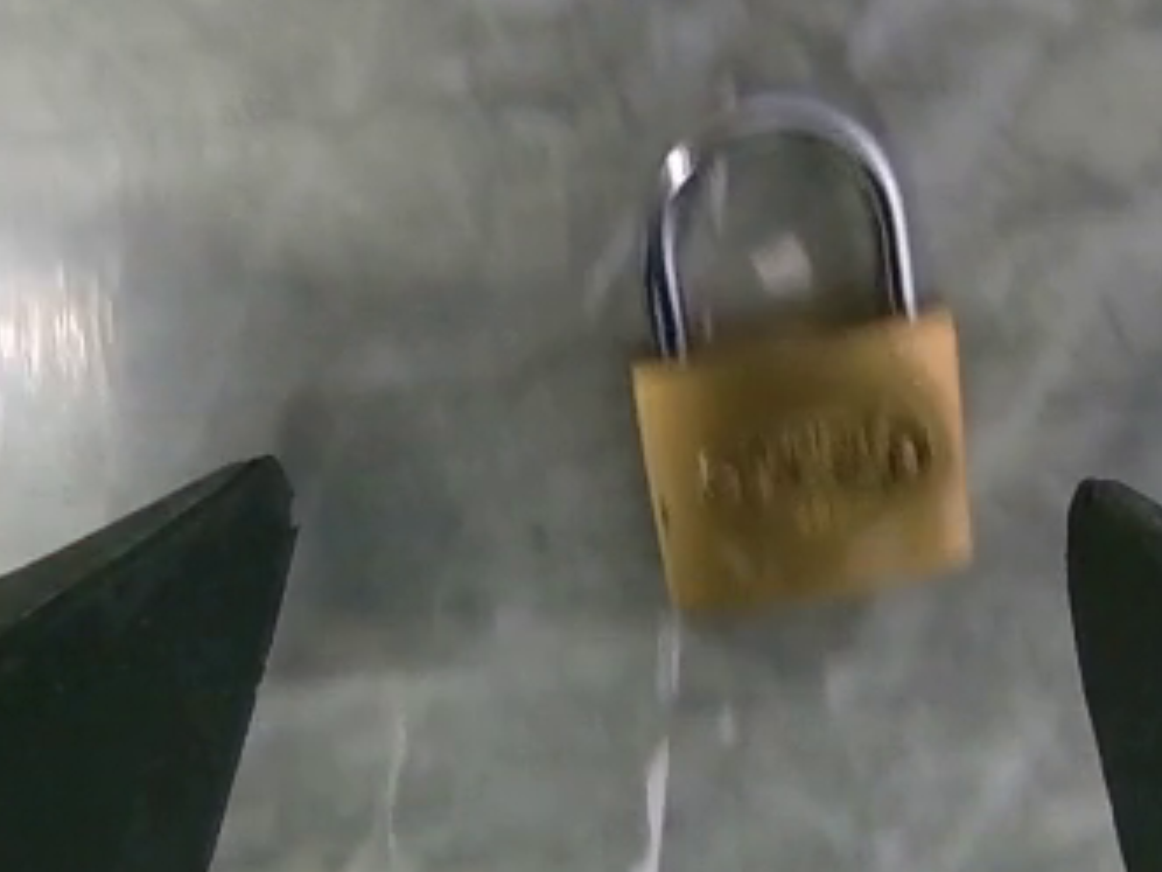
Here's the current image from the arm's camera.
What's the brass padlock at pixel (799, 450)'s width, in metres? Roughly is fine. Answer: 0.04 m
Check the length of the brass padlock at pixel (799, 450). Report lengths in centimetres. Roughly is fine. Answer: 6 cm
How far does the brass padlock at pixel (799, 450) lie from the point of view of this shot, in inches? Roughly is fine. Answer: 6 in
